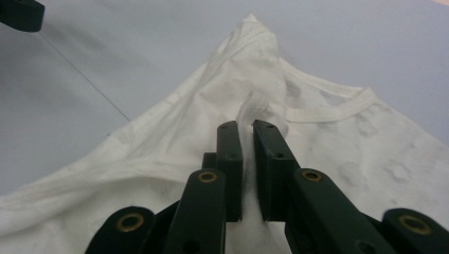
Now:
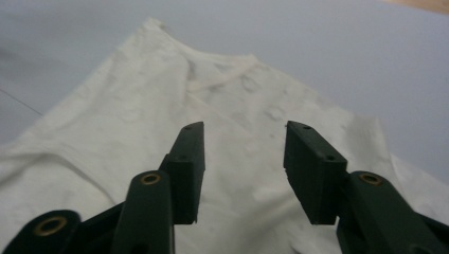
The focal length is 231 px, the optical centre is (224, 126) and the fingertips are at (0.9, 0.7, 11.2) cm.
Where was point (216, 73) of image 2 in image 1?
[322, 103]
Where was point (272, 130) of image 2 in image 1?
[394, 194]
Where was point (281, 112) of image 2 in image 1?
[405, 172]
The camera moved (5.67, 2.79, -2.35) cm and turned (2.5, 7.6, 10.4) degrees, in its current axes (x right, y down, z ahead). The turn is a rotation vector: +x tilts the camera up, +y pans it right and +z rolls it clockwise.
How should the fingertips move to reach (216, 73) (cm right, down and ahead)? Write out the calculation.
In image 1: (322, 103)
Lens distortion: small
Corrected for the turn = (322, 103) rotated by (-2.5, -7.6, -10.4) degrees = (283, 100)
Parallax in x = 283 - 216 = 67 px
Pixels from centre = 283 - 224 = 59 px
Depth = (focal length * move right - pixels from centre * move ahead) / parallax = (231 * 5.67 - 59 * (-2.35)) / 67 = (1309.77 - (-138.65)) / 67 = 1448.42 / 67 = 21.6 cm
Right of the camera = (x - centre x) * depth / focal length = (216 - 224) * 21.6 / 231 = -0.7 cm
Down from the camera = (y - centre y) * depth / focal length = (73 - 126) * 21.6 / 231 = -5.0 cm
Offset = (right, down, depth) - fingertips = (-0.7, -5.0, 21.6) - (0.9, 0.7, 11.2) = (-1.6, -5.7, 10.4) cm
Is that point where the fingertips would close? no
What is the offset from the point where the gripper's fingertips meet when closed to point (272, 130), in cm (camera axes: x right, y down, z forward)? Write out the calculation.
In image 1: (394, 194)
Lens distortion: small
Corrected for the turn = (394, 194) rotated by (-2.5, -7.6, -10.4) degrees = (362, 172)
Parallax in x = 362 - 272 = 90 px
Pixels from centre = 362 - 224 = 138 px
Depth = (focal length * move right - pixels from centre * move ahead) / parallax = (231 * 5.67 - 138 * (-2.35)) / 90 = (1309.77 - (-324.3)) / 90 = 1634.07 / 90 = 18.2 cm
Right of the camera = (x - centre x) * depth / focal length = (272 - 224) * 18.2 / 231 = 3.8 cm
Down from the camera = (y - centre y) * depth / focal length = (130 - 126) * 18.2 / 231 = 0.3 cm
Offset = (right, down, depth) - fingertips = (3.8, 0.3, 18.2) - (0.9, 0.7, 11.2) = (2.9, -0.4, 7.0) cm
Is that point where the fingertips would close? no
